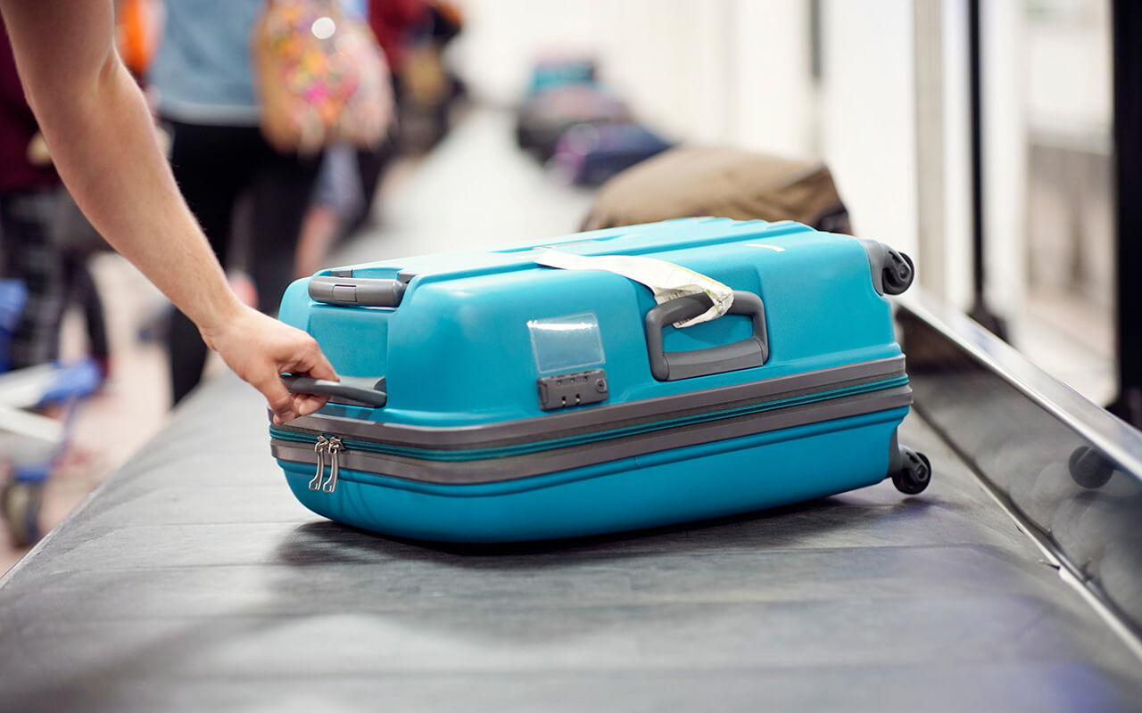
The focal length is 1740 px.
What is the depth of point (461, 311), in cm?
172.1
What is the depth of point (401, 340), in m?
1.758
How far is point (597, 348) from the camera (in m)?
1.764
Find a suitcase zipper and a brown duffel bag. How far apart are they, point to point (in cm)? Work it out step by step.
Suitcase zipper: at (553, 445), depth ≈ 175.6 cm
Brown duffel bag: at (720, 191), depth ≈ 257.2 cm
Gap across the image ≈ 41.0 cm
Depth gap = 257.2 - 175.6 = 81.6 cm
Distance = √(gap across the image² + depth gap²) = √(41.0² + 81.6²) = 91.3 cm
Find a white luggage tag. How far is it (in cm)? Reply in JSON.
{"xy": [649, 277], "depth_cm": 178.0}
